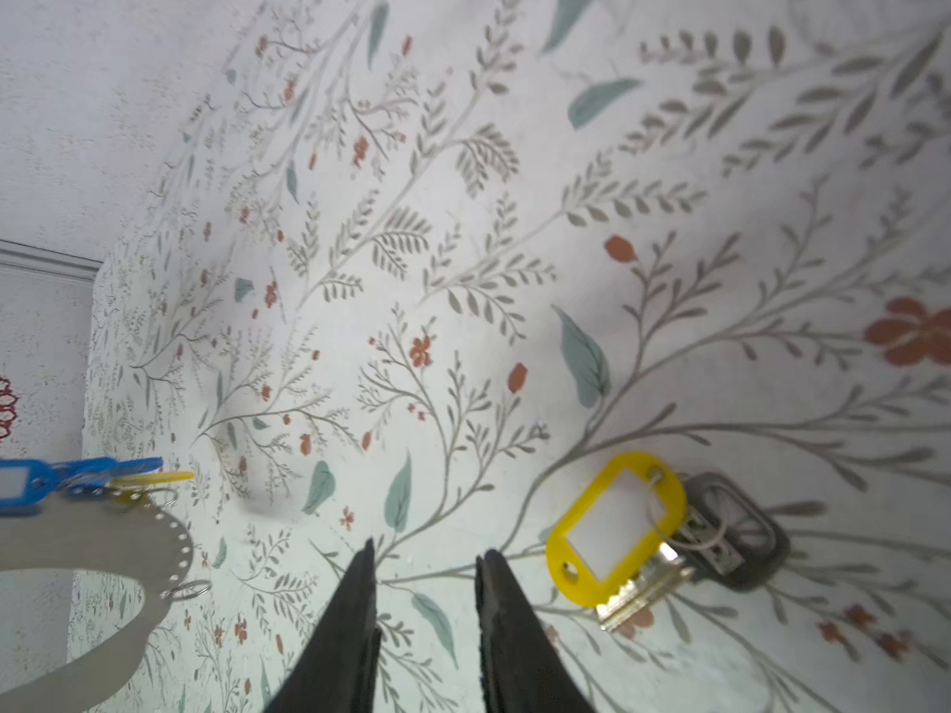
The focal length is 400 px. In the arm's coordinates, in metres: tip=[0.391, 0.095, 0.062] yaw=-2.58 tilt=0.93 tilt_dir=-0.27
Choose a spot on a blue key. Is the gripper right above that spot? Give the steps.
Blue key: pixel (18, 485)
Where the gripper would land: (530, 528)
Offset right in the picture: about -0.211 m
Offset up in the picture: about 0.005 m
Picture right, in the arm's axes = (cos(yaw), sin(yaw)) = (cos(-2.58), sin(-2.58)) = (-0.846, -0.533)
Picture up, in the arm's axes = (-sin(yaw), cos(yaw)) = (0.533, -0.846)
Move = offset right * picture right + offset up * picture up = -0.211 * (-0.846, -0.533) + 0.005 * (0.533, -0.846) = (0.181, 0.108) m
Goal = tip + move = (0.391, 0.095) + (0.181, 0.108) = (0.572, 0.203) m
Length of the move = sqrt(0.181^2 + 0.108^2) = 0.211 m
Lined up (within 0.02 m)? 0.211 >= 0.02, so no
